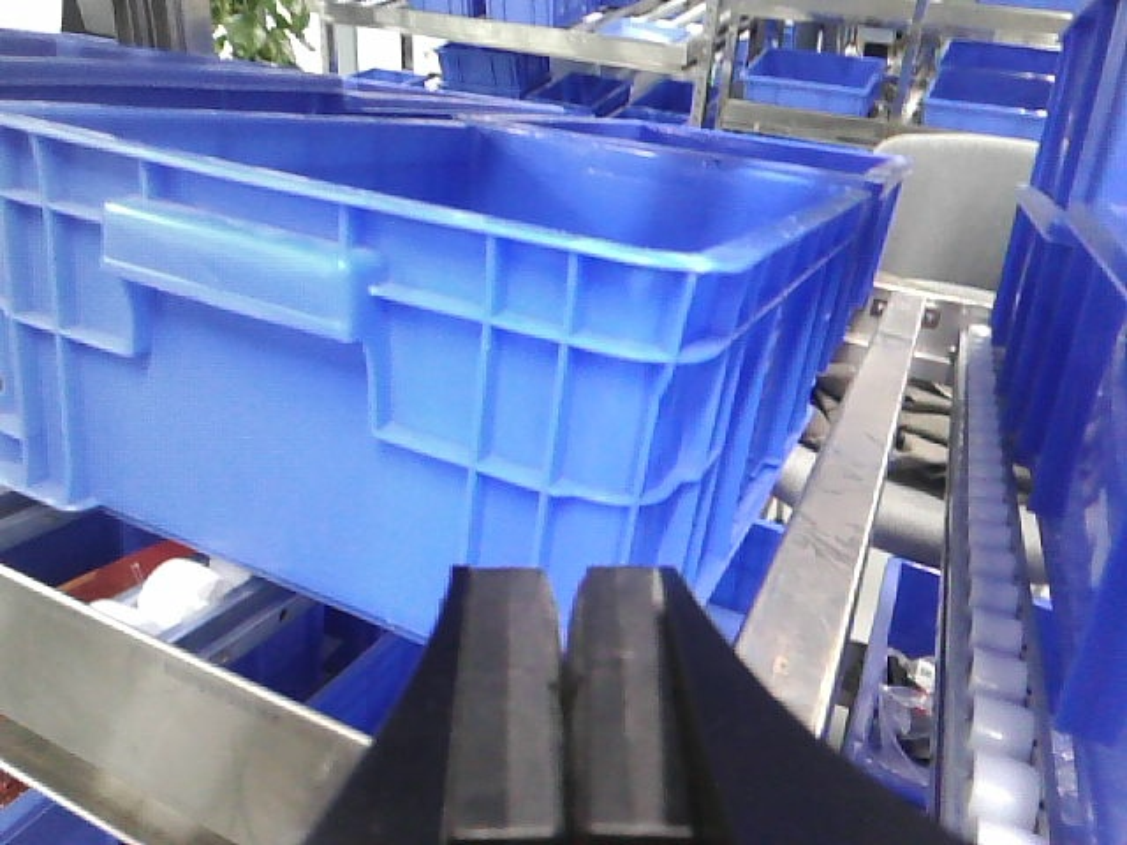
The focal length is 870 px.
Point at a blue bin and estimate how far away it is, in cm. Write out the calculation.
Pixel: (812, 80)
Endpoints: (744, 72), (880, 88)
Apparent size = sqrt((880 - 744)^2 + (88 - 72)^2) = 137 px
Actual size: about 35.5 cm
Distance = focal length * actual size / apparent size = 870 * 35.5 / 137 = 225.4 cm
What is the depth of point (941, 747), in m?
0.355
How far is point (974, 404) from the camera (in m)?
0.706
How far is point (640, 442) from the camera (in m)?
0.261
